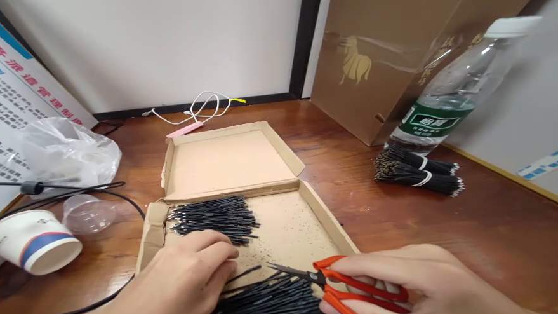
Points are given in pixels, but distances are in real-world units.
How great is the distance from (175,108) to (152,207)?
47.6 cm

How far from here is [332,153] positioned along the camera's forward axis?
1.410 feet

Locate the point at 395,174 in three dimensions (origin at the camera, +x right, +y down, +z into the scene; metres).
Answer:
(0.152, 0.034, 0.332)

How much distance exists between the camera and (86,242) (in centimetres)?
20.6

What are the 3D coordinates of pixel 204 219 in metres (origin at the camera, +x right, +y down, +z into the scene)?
(-0.096, 0.109, 0.246)

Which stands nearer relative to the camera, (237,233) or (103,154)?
(237,233)

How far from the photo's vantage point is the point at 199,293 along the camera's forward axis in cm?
13.5

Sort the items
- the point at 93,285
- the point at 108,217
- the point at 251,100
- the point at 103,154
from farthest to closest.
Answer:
the point at 251,100 > the point at 103,154 > the point at 108,217 > the point at 93,285

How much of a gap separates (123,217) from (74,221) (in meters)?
0.064

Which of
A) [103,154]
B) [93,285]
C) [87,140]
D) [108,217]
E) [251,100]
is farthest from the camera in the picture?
[251,100]

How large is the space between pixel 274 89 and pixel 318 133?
0.263 m

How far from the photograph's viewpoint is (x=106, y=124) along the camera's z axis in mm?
521

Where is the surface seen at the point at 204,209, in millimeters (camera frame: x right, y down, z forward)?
(-102, 95, 261)

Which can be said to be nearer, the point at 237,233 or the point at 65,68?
the point at 237,233

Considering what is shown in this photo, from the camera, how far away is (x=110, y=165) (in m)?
0.311

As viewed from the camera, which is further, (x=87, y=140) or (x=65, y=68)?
(x=65, y=68)

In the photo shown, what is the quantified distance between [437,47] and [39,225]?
561mm

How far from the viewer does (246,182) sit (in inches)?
12.04

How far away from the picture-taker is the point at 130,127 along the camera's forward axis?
503mm

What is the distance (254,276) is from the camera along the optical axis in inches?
8.15

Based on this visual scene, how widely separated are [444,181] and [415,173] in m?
0.046

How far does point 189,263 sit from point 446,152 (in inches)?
20.87

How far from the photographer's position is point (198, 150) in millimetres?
388
